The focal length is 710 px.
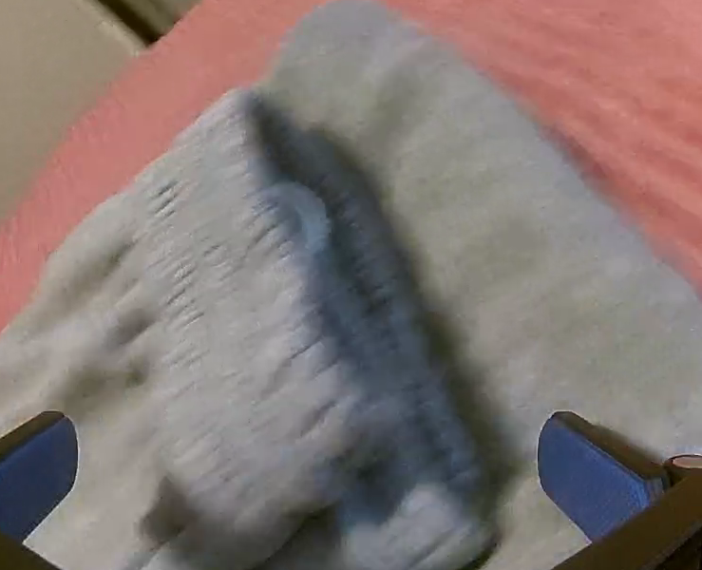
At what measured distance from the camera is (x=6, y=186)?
1845 millimetres

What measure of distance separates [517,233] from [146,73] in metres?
0.420

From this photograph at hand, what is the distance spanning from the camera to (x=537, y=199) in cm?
17.8

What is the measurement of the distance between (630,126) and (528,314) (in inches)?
3.48

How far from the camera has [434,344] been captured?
0.585 feet

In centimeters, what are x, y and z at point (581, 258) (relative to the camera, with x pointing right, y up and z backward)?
(5.4, 0.6, -16.1)

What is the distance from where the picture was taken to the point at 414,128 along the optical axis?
0.224m

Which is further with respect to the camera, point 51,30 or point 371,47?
point 51,30

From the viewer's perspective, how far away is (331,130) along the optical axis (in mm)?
246

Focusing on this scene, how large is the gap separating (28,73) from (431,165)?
5.894 feet

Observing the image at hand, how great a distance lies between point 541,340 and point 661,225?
6.0cm

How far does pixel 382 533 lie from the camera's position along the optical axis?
0.146 metres

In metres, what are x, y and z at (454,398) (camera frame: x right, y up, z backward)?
(0.025, -0.027, -0.167)

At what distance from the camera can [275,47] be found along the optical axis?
0.393 m

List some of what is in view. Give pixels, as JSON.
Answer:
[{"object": "grey pants", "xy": [324, 294]}]

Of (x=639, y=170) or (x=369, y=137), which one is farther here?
(x=369, y=137)

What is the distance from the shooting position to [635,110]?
0.212m

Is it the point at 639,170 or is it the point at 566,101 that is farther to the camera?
the point at 566,101
